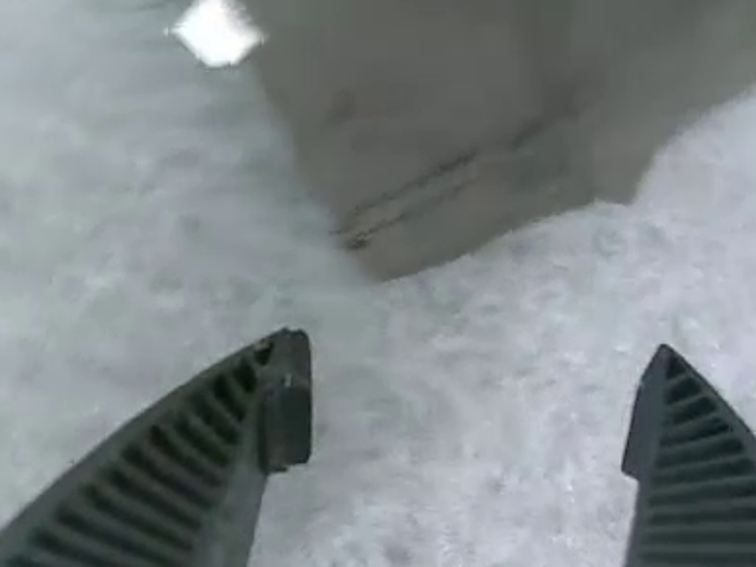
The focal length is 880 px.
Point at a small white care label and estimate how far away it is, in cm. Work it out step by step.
Pixel: (213, 28)
Edges: (191, 3), (245, 57)
Apparent span = √((245 - 191)² + (57 - 3)²) = 76 px
Physical span ≈ 1.8 cm
Distance = focal length × physical span / apparent span = 880 × 1.8 / 76 = 20.8 cm
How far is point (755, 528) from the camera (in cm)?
9.0
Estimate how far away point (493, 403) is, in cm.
27.5
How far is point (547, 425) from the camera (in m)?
0.278
